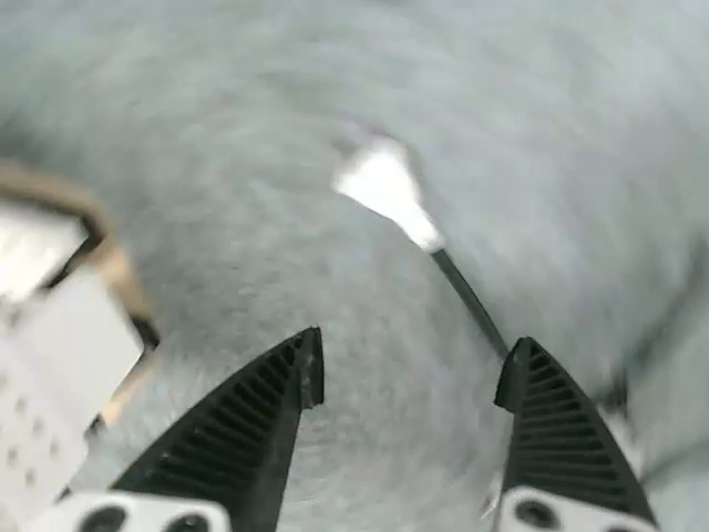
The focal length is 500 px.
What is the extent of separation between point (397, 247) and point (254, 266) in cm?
5.9

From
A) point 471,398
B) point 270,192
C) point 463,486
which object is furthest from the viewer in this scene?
point 463,486

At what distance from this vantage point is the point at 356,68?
0.546 ft

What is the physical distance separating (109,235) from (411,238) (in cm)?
12.0

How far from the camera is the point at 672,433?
0.228 m

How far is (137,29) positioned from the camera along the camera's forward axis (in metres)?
0.165

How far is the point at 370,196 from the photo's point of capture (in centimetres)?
18.6

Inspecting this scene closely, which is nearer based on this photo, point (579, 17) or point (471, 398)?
point (579, 17)

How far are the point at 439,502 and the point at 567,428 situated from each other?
190 millimetres

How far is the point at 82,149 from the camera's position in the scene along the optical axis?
0.605 feet

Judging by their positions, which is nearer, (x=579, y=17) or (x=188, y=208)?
(x=579, y=17)

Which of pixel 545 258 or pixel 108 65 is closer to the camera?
pixel 108 65

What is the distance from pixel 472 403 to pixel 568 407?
13.4cm

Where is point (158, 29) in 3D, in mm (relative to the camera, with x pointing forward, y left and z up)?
(164, 68, 78)

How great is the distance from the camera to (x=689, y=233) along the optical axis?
185 mm

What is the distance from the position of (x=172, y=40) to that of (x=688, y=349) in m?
0.229

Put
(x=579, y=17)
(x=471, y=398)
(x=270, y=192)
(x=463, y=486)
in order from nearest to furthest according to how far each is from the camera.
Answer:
(x=579, y=17)
(x=270, y=192)
(x=471, y=398)
(x=463, y=486)

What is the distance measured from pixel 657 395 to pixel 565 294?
68 millimetres

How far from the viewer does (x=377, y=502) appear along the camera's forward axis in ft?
0.867

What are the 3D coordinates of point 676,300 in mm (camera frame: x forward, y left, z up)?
(198, -123, -14)

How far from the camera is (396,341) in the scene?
21.5 centimetres

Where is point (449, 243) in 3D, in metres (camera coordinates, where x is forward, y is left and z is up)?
(0.193, -0.032, 0.009)

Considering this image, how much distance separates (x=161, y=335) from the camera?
0.726 feet
